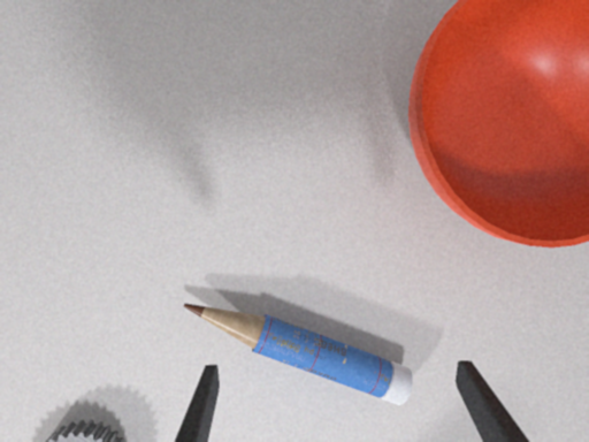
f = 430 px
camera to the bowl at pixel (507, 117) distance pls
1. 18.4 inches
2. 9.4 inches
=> 2
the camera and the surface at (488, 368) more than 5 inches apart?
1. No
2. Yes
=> 2
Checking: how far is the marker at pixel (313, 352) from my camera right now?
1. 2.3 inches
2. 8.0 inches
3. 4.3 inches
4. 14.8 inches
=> 2
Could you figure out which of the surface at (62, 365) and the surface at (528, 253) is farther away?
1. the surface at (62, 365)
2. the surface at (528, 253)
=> 2
